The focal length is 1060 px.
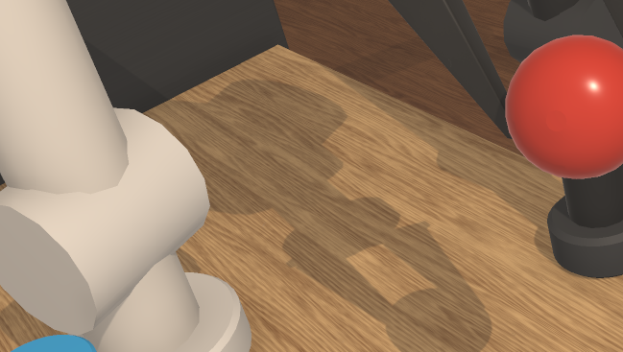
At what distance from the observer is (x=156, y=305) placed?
2.388ft

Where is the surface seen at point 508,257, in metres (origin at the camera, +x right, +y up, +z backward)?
(0.147, -0.061, -0.787)

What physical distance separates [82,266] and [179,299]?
0.11 m

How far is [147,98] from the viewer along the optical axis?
1196 millimetres

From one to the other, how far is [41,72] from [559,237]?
36.6 centimetres

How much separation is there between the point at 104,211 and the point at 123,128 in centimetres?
7.1

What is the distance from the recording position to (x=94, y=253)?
663mm

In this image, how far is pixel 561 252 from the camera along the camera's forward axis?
74.4cm

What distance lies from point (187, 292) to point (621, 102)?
420 mm

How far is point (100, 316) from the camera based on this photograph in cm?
68.6

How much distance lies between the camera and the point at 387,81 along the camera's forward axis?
8.207 feet

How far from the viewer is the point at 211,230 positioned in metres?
0.94

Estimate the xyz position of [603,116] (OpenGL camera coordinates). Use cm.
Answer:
(11.4, 2.3, -41.2)

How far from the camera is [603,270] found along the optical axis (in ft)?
2.39

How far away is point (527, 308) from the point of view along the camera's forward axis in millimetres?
732

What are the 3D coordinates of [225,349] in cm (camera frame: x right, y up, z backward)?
(-6.1, -12.2, -74.1)
